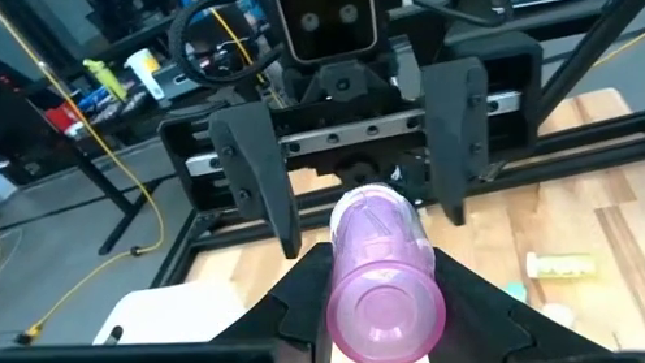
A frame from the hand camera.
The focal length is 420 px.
Question: I want to know how far the spot at column 277, row 173 is from the camera.
[A] 7.4 in
[B] 3.7 in
[C] 14.6 in
Answer: A

Question: The spot at column 254, row 50 closer than the spot at column 50, row 282?
[A] Yes
[B] No
Answer: A

Question: I want to know how far the spot at column 561, row 29 is from the camera.
[A] 28.5 in
[B] 45.8 in
Answer: A

Question: How far into the scene is the spot at column 585, row 361, counting from the camera?
[A] 1.5 in
[B] 0.7 in
Answer: A

